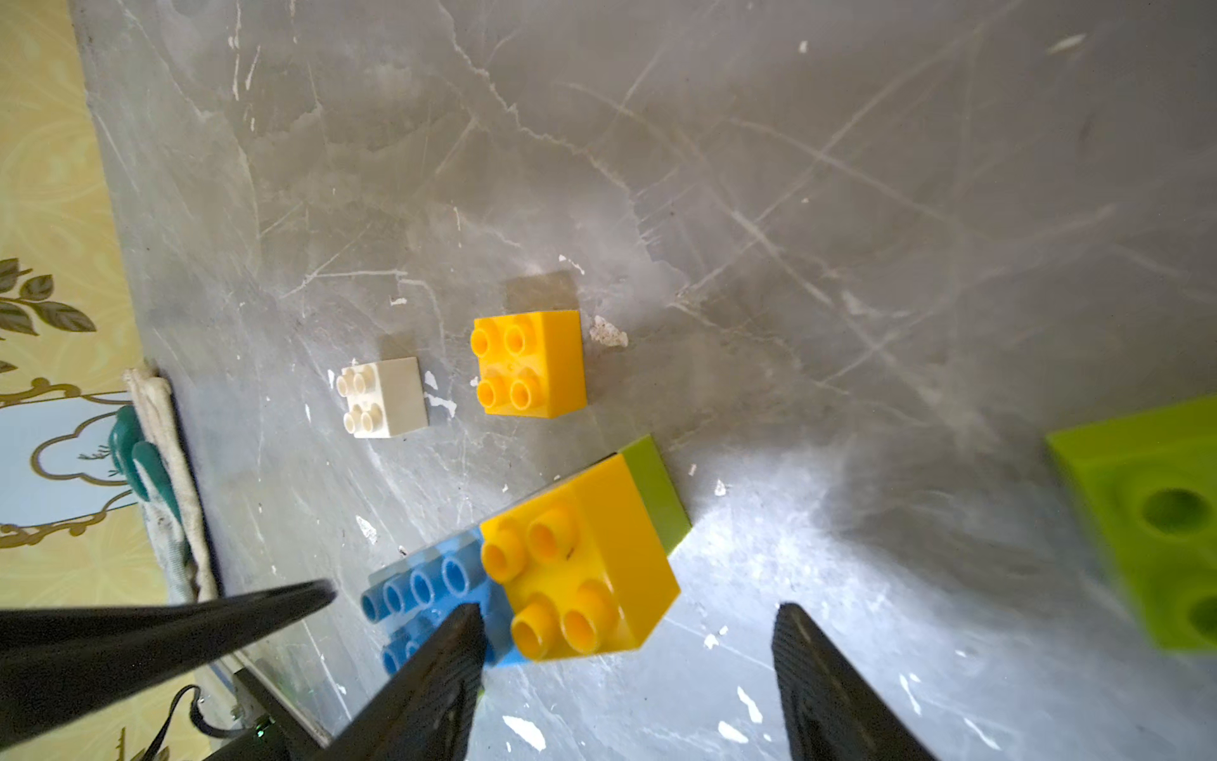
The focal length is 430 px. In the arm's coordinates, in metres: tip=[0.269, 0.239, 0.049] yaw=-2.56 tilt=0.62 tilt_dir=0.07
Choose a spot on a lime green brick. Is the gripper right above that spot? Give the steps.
Lime green brick: pixel (644, 461)
Going straight down, the gripper lands at: (626, 626)
Error right in the picture ≈ -0.015 m (as if seen from straight overhead; perspective puts the point's pixel right of the landing spot)
Error up in the picture ≈ 0.023 m
Picture right, in the arm's axes = (cos(yaw), sin(yaw)) = (cos(-2.56), sin(-2.56)) = (-0.836, -0.549)
Picture up, in the arm's axes = (-sin(yaw), cos(yaw)) = (0.549, -0.836)
Move = error right × picture right + error up × picture up = -0.015 × (-0.836, -0.549) + 0.023 × (0.549, -0.836) = (0.025, -0.011) m
New position = tip + move = (0.269, 0.239) + (0.025, -0.011) = (0.294, 0.228) m
Distance to move = √(0.025² + (-0.011)²) = 0.027 m
Lined up (within 0.02 m)? 0.027 ≥ 0.02, so no
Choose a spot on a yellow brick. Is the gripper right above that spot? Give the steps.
Yellow brick: pixel (572, 550)
Going straight down, the gripper lands at: (626, 626)
Error right in the picture ≈ -0.010 m
Error up in the picture ≈ 0.017 m
Picture right, in the arm's axes = (cos(yaw), sin(yaw)) = (cos(-2.56), sin(-2.56)) = (-0.836, -0.549)
Picture up, in the arm's axes = (-sin(yaw), cos(yaw)) = (0.549, -0.836)
Move = error right × picture right + error up × picture up = -0.010 × (-0.836, -0.549) + 0.017 × (0.549, -0.836) = (0.018, -0.009) m
New position = tip + move = (0.269, 0.239) + (0.018, -0.009) = (0.287, 0.230) m
Distance to move = √(0.018² + (-0.009)²) = 0.02012 m
Lined up (within 0.02 m)? 0.02012 ≥ 0.02, so no
